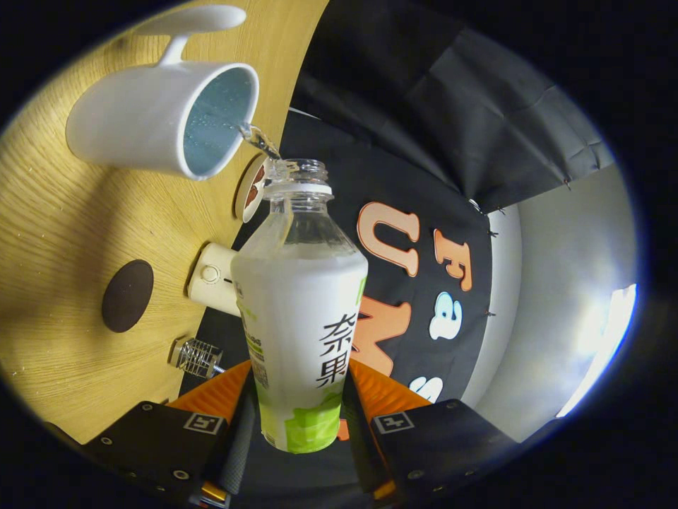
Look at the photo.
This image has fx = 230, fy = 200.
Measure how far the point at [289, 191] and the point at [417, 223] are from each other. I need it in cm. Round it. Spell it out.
Ninety centimetres
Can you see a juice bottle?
Yep
